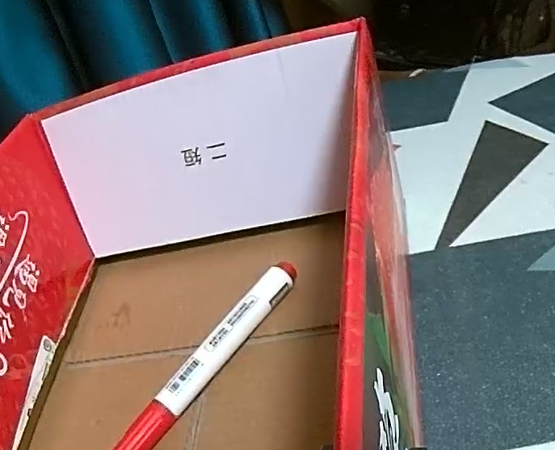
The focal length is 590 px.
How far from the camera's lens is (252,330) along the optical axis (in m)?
0.314

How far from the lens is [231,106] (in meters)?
0.348

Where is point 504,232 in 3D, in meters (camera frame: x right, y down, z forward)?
(0.132, 0.003, 0.337)

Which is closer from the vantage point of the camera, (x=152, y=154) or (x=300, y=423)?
(x=300, y=423)

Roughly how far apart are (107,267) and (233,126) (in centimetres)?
14.0

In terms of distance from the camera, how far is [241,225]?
38.5 cm

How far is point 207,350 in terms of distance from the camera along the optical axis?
30.2cm

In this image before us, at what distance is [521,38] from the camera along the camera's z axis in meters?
0.904

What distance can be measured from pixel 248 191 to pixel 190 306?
78mm

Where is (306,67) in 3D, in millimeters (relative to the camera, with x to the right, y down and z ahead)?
(14, -88, 330)

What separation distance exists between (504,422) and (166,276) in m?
0.229

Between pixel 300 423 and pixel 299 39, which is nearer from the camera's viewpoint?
pixel 300 423

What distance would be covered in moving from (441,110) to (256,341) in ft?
0.883

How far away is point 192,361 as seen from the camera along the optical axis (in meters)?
0.299

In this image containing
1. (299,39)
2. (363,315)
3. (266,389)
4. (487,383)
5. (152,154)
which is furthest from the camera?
(152,154)

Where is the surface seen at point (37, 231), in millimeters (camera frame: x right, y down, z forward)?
(-150, 0, 356)

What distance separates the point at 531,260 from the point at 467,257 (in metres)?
0.036

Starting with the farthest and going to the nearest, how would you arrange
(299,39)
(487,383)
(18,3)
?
(18,3) → (299,39) → (487,383)

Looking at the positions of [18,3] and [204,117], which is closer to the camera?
[204,117]

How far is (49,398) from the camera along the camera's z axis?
0.331 m

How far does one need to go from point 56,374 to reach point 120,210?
4.47 inches

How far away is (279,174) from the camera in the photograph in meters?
0.364

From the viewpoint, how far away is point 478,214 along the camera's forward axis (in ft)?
1.176
